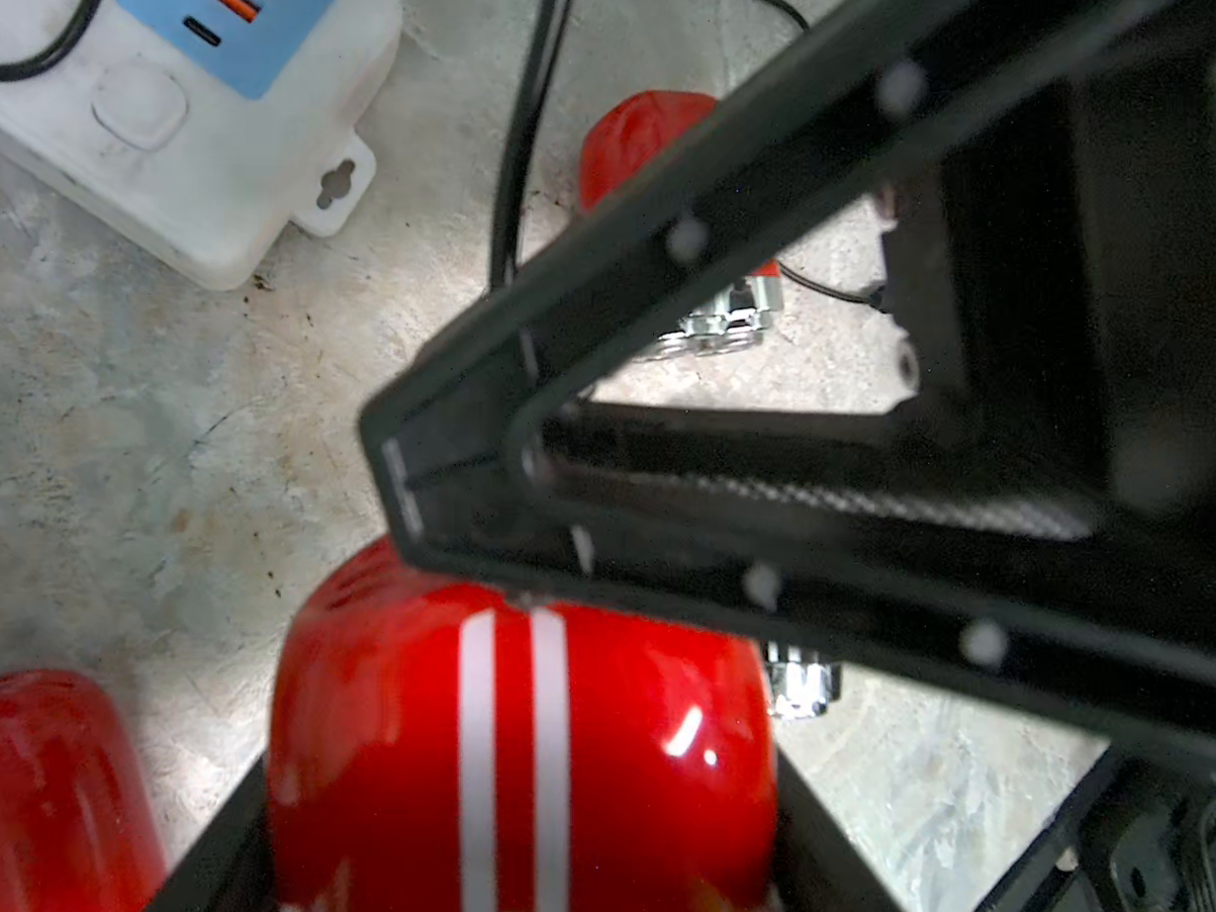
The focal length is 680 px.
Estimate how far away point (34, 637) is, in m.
0.148
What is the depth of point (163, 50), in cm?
14.3
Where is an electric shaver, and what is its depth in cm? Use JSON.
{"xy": [508, 764], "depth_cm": 6.3}
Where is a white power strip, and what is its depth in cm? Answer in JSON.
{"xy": [194, 176], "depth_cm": 14.2}
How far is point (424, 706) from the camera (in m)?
0.064
